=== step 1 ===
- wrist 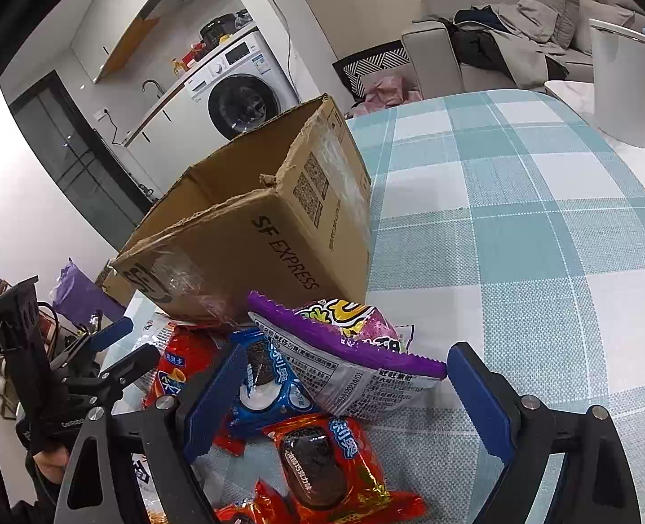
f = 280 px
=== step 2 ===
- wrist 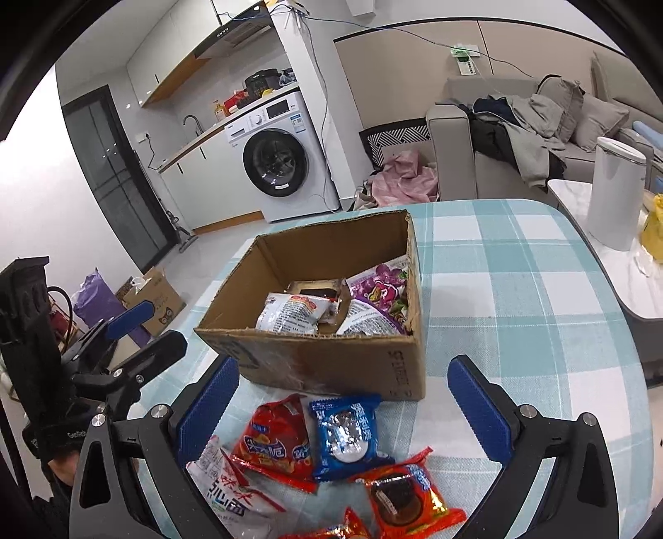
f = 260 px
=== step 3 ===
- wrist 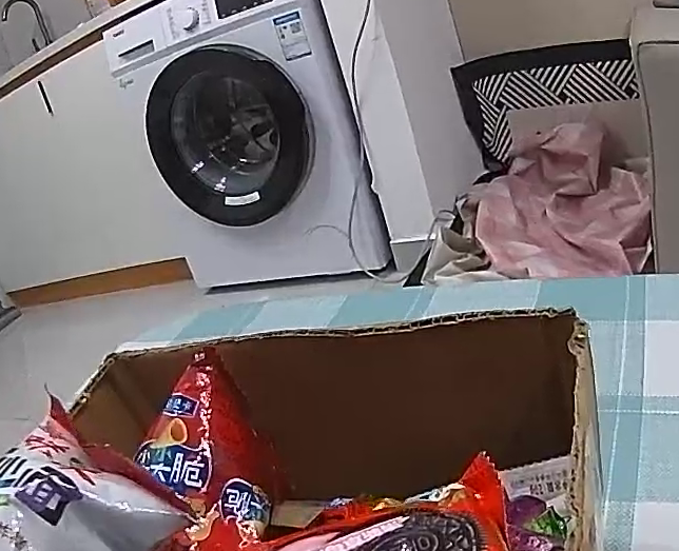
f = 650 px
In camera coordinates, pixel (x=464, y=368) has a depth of 21 cm.
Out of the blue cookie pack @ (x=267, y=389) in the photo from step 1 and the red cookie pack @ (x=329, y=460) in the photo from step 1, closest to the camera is the red cookie pack.
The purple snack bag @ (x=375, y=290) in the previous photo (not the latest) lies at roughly 25 cm from the camera.
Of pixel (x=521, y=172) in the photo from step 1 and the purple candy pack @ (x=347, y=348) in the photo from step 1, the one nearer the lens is the purple candy pack @ (x=347, y=348) in the photo from step 1.
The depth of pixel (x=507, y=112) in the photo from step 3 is 185 cm.
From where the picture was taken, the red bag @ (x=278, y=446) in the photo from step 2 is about 16 cm away.
